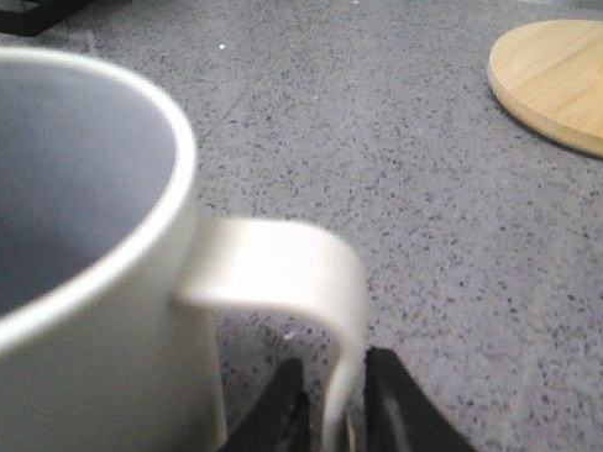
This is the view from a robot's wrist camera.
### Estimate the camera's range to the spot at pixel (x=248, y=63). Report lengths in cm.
33.1 cm.

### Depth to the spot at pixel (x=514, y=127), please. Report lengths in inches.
11.1 in.

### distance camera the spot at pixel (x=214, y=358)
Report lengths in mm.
109 mm.

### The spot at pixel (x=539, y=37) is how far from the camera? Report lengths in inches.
12.8 in.

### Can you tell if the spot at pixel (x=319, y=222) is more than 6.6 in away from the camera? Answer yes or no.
Yes.

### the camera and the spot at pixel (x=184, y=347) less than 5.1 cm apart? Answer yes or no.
No.

